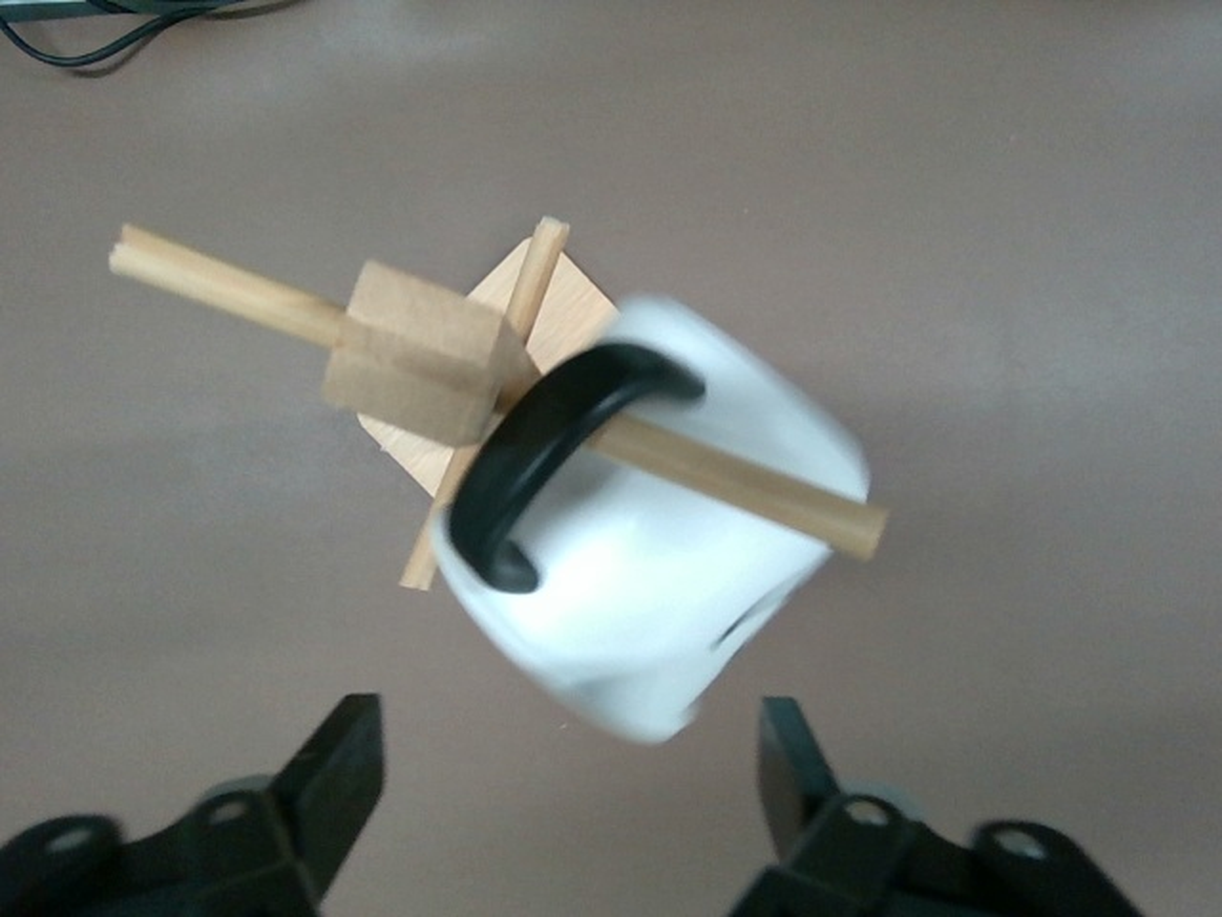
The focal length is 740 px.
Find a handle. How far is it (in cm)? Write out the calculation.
Position in the image: (545, 449)
Edge pixels: (467, 565), (652, 351)
Apparent size = √((652 - 467)² + (565 - 351)²) = 283 px
Physical size ≈ 5.1 cm
Depth = focal length · physical size / apparent size = 740 · 5.1 / 283 = 13.3 cm
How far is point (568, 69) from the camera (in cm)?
46.0
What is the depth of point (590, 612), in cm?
17.0
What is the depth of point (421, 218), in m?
0.459
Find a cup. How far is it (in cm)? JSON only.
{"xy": [659, 575], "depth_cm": 17.0}
